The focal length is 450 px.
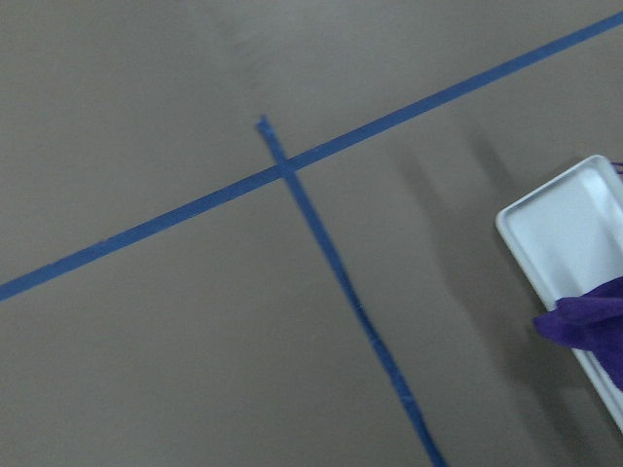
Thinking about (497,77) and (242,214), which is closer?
(242,214)

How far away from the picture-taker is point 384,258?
32.8cm

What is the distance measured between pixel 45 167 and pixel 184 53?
0.12 m

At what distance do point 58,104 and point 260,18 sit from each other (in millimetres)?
155

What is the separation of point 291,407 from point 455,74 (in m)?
0.28

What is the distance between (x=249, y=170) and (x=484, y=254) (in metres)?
0.18

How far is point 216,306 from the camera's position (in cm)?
30.7

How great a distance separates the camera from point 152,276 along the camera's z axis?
0.30 meters

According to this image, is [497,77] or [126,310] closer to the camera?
[126,310]

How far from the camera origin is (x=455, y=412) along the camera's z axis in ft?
1.05

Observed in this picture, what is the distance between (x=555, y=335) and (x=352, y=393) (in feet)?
0.50

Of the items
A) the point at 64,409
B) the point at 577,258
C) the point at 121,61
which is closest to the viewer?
the point at 64,409

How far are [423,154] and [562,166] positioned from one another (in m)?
0.11

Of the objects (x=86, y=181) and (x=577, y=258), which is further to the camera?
(x=577, y=258)

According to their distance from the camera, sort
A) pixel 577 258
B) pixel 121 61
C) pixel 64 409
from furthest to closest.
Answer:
1. pixel 577 258
2. pixel 121 61
3. pixel 64 409

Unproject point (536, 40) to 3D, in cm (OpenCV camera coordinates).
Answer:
(18.3, -16.0, 36.7)

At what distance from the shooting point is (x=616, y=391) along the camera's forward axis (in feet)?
1.09

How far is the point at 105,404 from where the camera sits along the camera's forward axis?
11.44 inches

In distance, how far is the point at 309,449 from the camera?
30.4 centimetres

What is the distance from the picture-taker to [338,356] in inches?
12.37

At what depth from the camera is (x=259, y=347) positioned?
308 mm

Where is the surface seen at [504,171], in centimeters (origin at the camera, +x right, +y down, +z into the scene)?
(14.8, -5.0, 34.8)

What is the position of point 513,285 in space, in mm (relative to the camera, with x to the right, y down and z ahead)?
(150, 37, 337)
